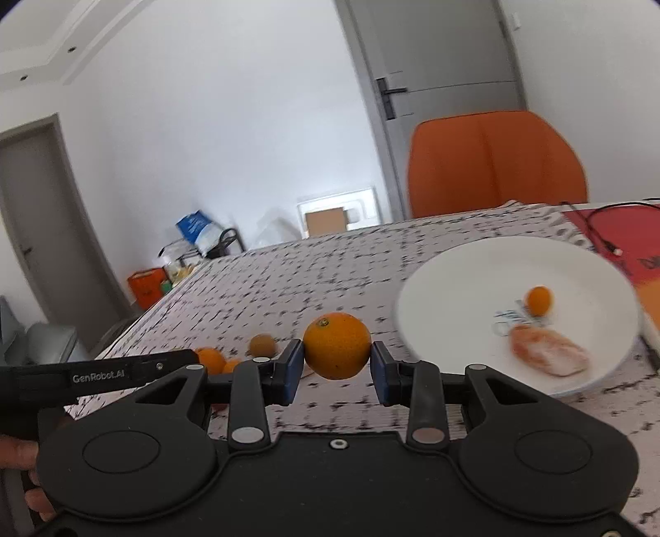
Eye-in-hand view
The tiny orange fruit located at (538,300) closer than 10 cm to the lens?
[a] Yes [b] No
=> [b]
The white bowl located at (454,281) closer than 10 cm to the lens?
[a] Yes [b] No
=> [b]
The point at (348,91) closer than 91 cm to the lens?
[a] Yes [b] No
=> [b]
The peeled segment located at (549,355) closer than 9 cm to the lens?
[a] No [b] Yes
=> [a]
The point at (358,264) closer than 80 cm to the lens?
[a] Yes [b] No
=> [a]
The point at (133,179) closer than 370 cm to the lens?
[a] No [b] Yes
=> [b]
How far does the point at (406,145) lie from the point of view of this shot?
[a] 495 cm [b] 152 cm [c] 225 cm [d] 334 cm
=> [b]
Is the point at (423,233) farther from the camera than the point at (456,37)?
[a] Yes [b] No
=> [b]
